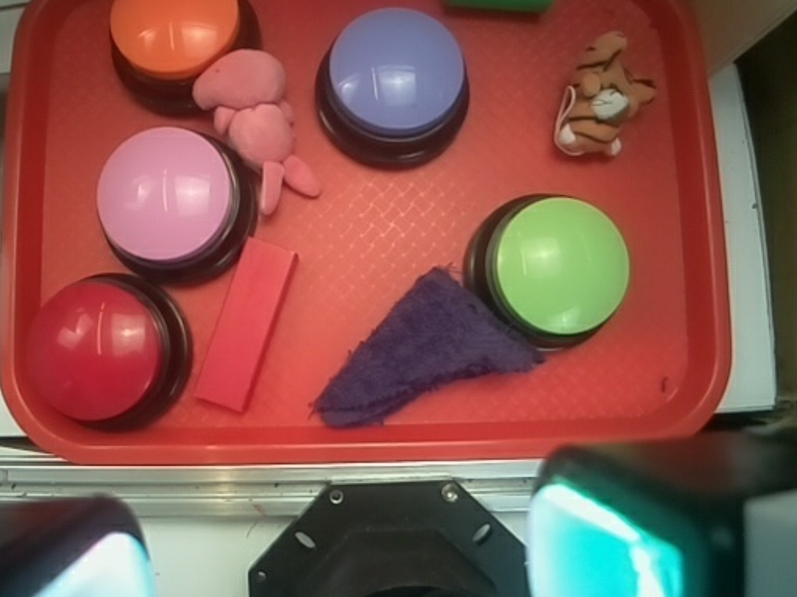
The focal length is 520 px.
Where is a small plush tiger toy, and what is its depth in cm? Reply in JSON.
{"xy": [601, 98], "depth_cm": 26.7}
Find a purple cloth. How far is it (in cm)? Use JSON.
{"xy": [414, 346], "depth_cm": 27.9}
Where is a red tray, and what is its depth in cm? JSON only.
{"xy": [414, 432], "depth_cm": 28.1}
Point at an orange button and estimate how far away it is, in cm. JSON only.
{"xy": [177, 21], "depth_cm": 26.0}
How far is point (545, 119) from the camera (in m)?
0.295
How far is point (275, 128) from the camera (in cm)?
27.1
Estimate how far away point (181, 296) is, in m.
0.285
